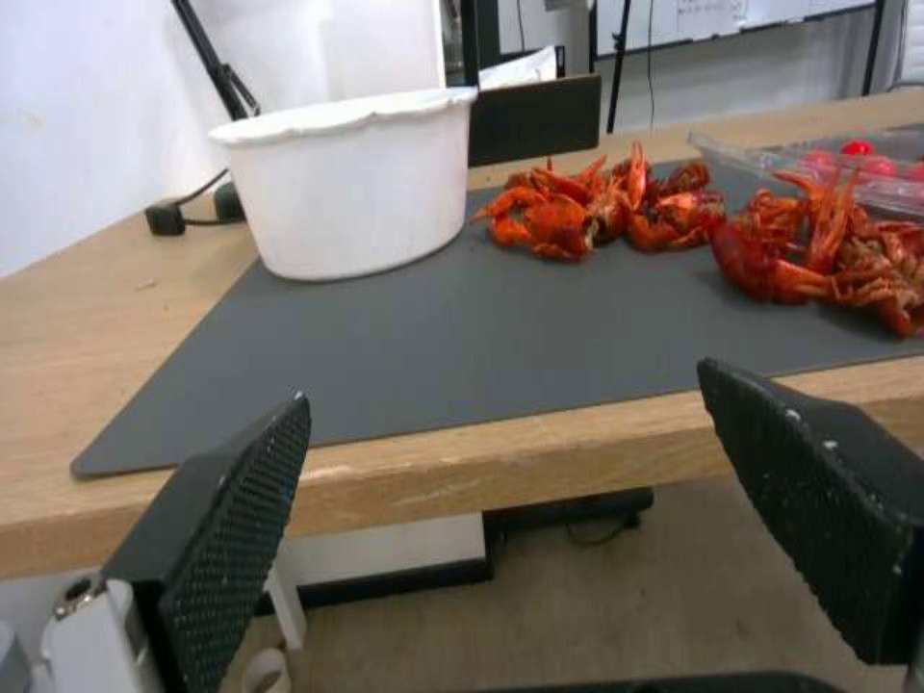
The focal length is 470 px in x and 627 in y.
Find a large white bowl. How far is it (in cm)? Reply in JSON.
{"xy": [351, 186], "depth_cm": 32.8}
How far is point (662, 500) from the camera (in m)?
1.270
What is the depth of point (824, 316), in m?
0.228
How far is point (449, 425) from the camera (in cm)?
20.1
